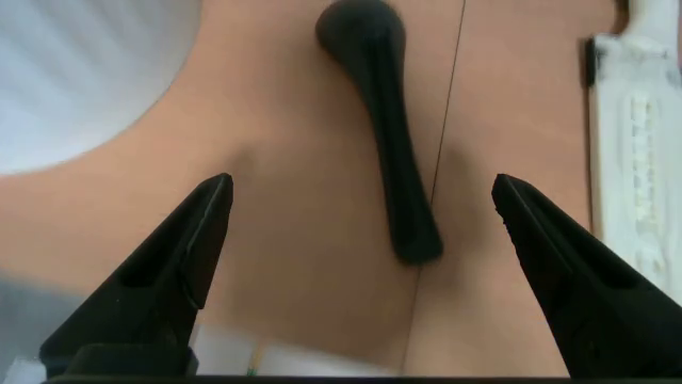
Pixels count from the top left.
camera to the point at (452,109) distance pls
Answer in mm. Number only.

198

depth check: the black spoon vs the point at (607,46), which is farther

point at (607,46)

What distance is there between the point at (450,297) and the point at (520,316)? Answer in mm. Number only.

33

